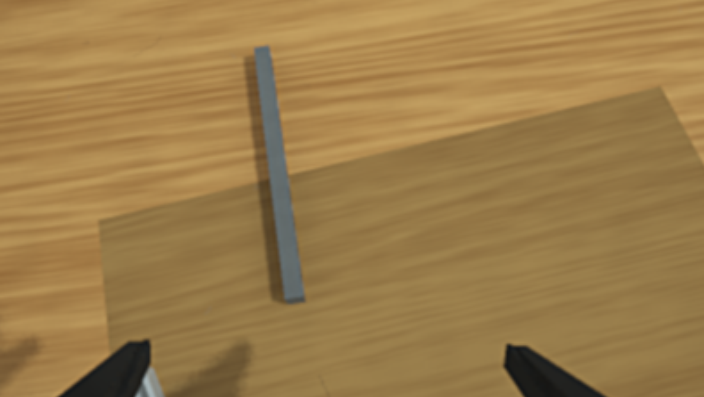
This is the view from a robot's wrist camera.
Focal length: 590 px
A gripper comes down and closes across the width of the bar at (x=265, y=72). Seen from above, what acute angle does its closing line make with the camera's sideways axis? 8°.
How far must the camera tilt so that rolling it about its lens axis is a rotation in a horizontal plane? 23°.
